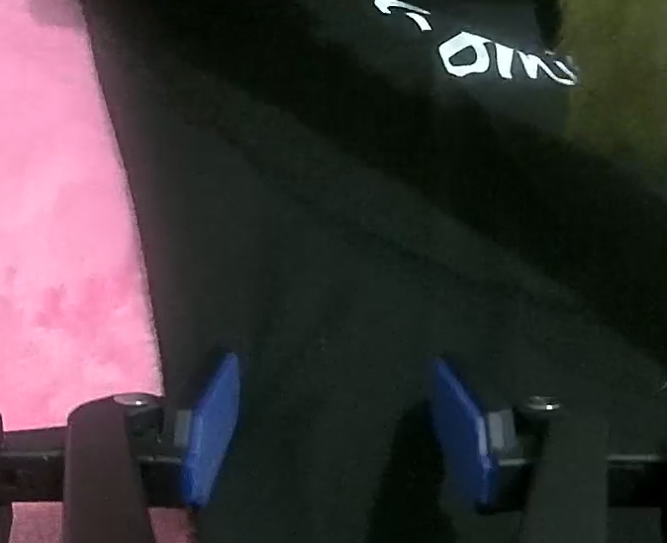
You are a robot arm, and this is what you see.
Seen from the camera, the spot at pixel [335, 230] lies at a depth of 22 centimetres.
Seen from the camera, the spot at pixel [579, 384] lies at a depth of 19 centimetres.
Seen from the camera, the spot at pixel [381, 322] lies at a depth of 20 centimetres.
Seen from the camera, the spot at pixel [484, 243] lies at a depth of 24 centimetres.
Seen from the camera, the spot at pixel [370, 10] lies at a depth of 35 centimetres.
